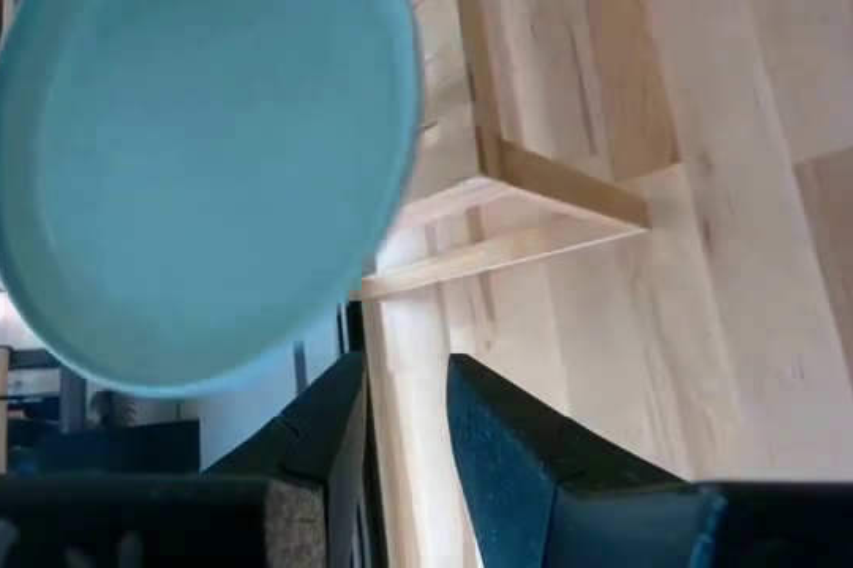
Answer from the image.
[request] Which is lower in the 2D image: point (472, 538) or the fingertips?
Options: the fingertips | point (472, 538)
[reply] point (472, 538)
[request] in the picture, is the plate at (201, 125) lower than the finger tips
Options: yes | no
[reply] no
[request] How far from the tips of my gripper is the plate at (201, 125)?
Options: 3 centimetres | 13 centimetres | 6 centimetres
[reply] 13 centimetres
